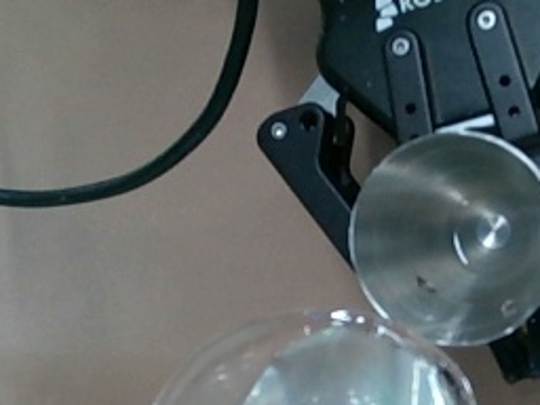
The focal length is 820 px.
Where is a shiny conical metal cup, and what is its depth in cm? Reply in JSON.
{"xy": [456, 222], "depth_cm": 18.5}
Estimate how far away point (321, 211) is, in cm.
22.3
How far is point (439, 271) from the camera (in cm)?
18.6
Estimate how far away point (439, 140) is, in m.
0.176
